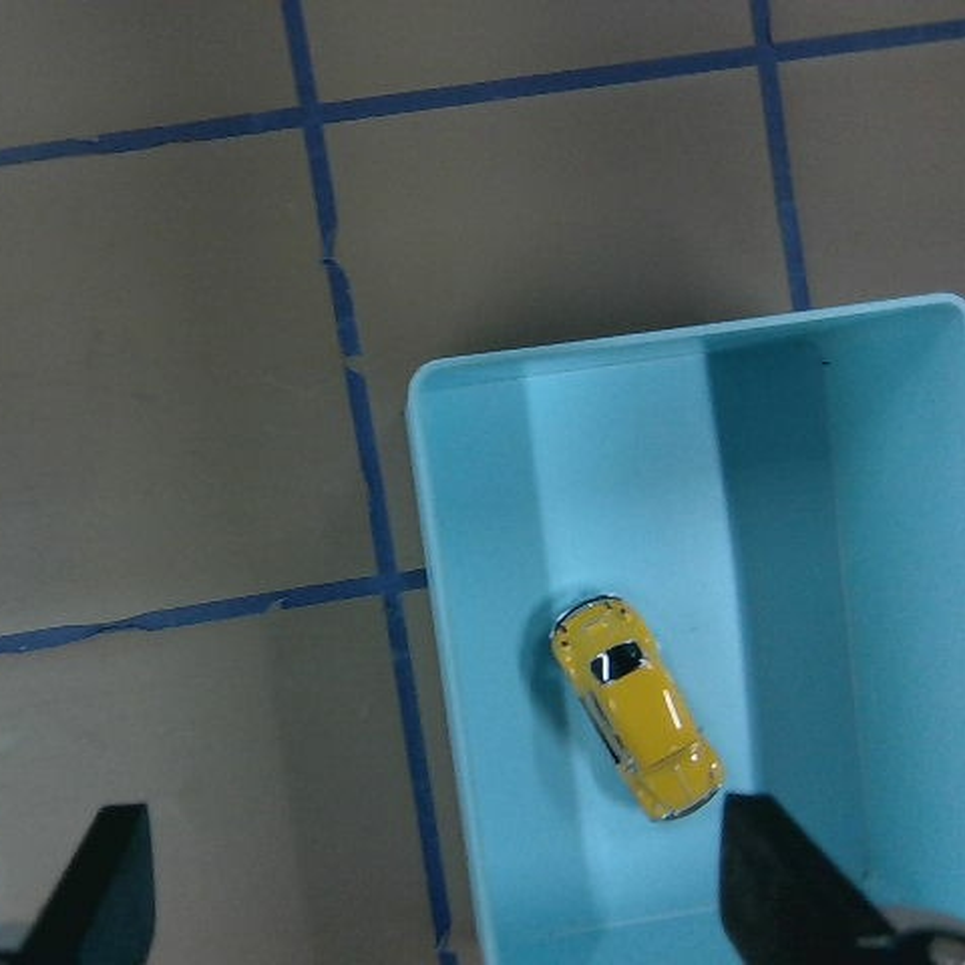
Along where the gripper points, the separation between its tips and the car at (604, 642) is 30 cm.
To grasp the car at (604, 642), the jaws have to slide right.
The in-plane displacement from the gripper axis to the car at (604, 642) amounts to 11 cm to the right and 5 cm down.
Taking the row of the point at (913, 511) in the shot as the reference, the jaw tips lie below it.
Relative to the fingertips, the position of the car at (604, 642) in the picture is higher.
